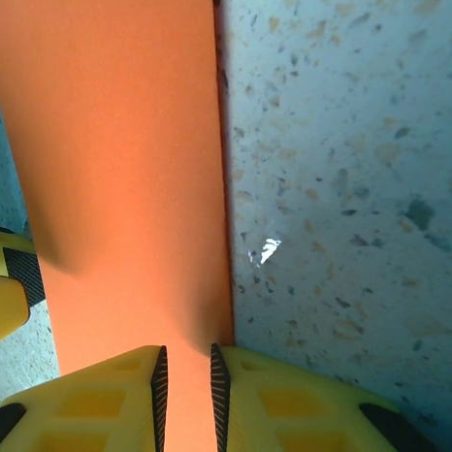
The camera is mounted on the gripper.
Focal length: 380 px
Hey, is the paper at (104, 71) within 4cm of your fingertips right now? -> no
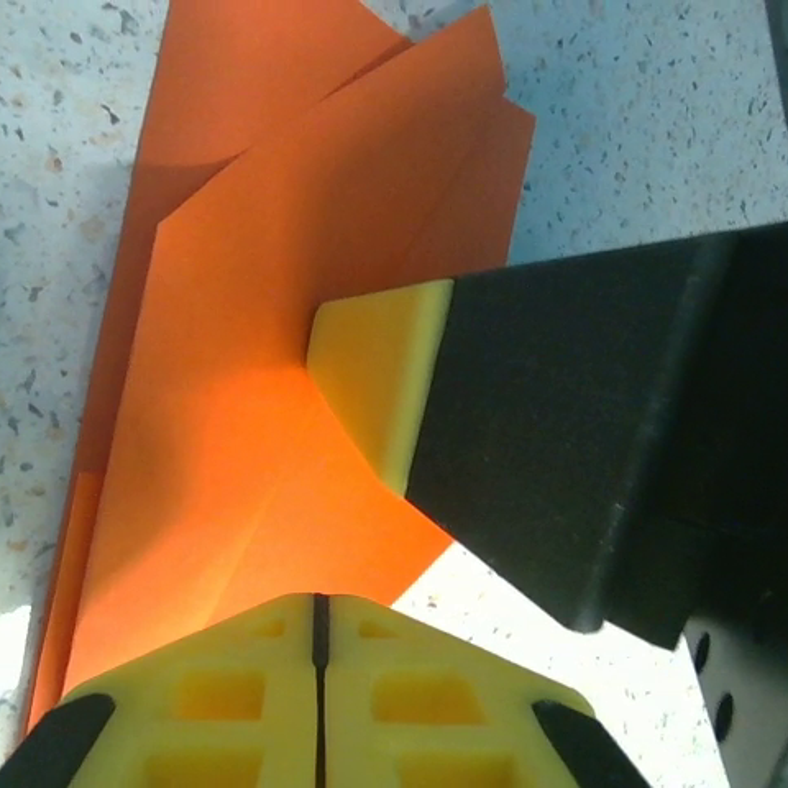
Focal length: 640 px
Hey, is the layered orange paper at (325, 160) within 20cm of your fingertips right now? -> yes
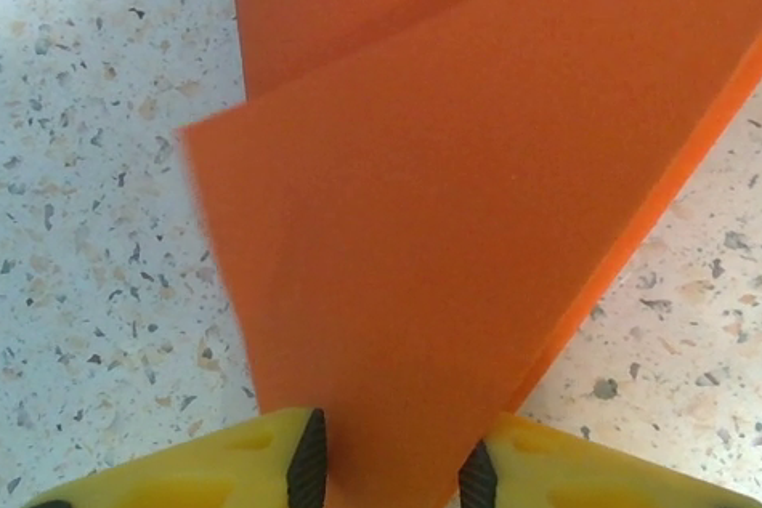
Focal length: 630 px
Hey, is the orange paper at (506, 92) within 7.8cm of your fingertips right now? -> yes
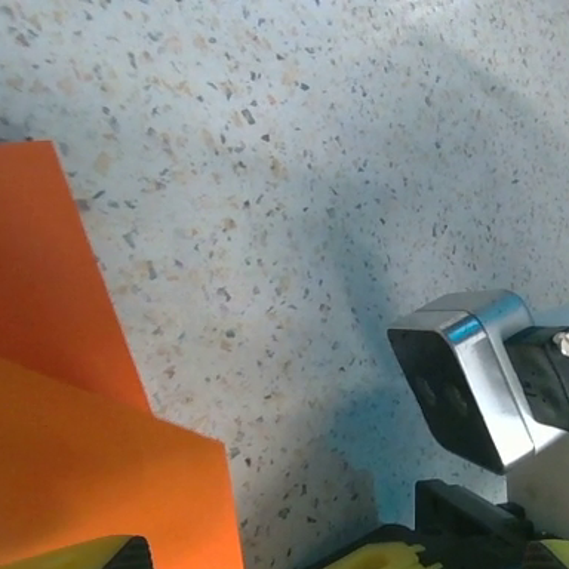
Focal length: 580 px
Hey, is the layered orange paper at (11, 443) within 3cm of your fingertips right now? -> no
